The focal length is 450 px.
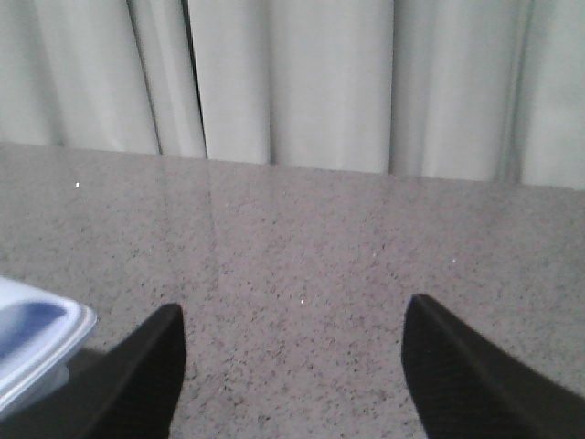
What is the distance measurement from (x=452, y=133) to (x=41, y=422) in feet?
1.870

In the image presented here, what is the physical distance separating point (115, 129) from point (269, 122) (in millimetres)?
238

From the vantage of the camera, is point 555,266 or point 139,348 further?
point 555,266

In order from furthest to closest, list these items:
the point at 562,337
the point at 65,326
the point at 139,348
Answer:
the point at 562,337 > the point at 65,326 > the point at 139,348

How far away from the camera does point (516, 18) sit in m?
0.514

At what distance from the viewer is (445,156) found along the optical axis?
0.585 meters

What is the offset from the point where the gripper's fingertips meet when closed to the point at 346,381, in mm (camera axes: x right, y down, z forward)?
(33, 83, 183)

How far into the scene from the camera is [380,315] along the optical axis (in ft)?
1.174

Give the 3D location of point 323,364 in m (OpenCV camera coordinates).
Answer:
(0.019, 0.108, 0.313)

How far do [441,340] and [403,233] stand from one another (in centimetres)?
38.8

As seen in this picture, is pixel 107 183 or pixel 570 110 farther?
pixel 107 183

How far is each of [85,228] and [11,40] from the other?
35.8 centimetres

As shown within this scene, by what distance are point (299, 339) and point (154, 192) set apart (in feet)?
1.026

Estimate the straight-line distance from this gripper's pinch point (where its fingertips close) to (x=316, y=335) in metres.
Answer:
0.231

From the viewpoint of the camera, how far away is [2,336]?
0.749 ft

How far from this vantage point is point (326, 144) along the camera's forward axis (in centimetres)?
62.3

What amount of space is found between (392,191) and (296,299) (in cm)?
24.0

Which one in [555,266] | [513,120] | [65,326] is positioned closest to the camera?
[65,326]

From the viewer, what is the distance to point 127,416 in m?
0.076

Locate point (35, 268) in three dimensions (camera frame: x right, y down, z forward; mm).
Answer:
(-242, 54, 419)

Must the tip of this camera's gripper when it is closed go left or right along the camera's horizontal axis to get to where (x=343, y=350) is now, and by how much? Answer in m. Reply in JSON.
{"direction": "right", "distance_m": 0.033}

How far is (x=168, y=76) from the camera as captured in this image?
0.621 metres

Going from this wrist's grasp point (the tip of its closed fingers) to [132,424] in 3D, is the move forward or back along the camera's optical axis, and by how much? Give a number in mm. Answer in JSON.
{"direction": "back", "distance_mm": 39}

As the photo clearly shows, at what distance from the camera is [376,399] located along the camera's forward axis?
0.288 m

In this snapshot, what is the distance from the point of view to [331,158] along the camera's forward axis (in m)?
0.628

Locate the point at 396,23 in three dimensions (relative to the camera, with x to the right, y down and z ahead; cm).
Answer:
(12.0, -22.4, 54.0)

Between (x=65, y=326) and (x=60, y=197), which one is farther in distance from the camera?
(x=60, y=197)
